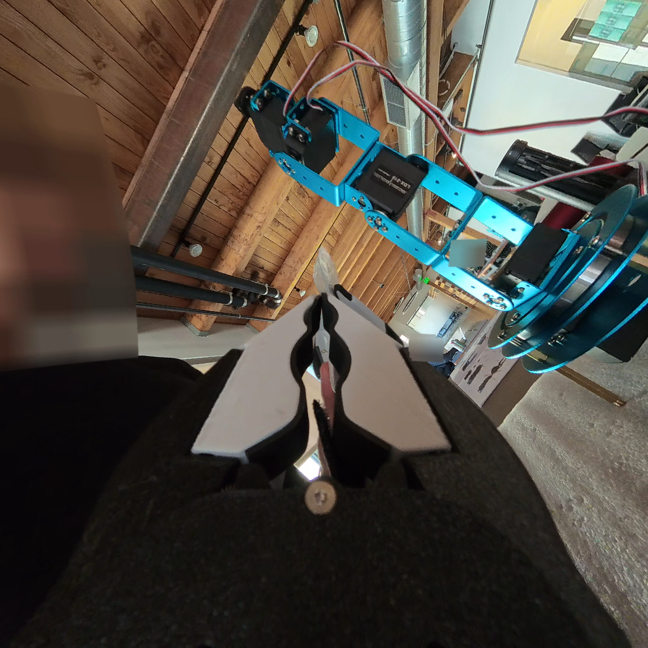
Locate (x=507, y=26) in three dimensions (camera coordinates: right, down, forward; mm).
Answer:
(2488, -4039, 3695)

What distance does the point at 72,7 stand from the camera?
1.330 m

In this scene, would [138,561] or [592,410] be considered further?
[592,410]

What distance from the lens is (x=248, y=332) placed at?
3964 millimetres

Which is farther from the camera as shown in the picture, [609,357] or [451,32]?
[451,32]

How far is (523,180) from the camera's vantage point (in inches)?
17.54

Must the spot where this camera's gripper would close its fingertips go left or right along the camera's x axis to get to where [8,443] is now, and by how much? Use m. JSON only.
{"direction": "left", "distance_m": 0.213}

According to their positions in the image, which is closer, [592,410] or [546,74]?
[592,410]

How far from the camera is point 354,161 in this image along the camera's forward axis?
3.705 meters

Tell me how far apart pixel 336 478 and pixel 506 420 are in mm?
253

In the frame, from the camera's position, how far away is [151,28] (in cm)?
160.1

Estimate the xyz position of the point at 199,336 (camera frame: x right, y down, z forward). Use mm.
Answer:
(-1370, 144, 3003)

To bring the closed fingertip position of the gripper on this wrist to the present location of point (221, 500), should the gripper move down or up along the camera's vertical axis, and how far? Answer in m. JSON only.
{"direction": "down", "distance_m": 0.048}

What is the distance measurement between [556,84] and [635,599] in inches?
243.75

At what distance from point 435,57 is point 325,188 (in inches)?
169.18

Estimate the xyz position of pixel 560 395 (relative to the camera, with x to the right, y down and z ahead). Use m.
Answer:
(0.193, 0.059, 0.222)

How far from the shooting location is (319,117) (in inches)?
8.43

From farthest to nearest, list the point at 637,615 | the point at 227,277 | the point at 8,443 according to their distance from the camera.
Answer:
1. the point at 227,277
2. the point at 8,443
3. the point at 637,615

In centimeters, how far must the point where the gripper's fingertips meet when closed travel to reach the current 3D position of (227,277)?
270.3

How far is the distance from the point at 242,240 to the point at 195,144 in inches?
43.25

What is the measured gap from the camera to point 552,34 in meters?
3.518

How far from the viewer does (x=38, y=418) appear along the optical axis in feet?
0.680

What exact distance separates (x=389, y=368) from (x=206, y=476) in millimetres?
57

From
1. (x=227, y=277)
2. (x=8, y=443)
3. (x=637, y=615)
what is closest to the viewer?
(x=637, y=615)

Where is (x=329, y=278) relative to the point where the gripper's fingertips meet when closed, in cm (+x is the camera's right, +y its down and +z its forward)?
(0.4, -1.3, 1.4)

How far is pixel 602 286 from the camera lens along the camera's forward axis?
13.1 centimetres
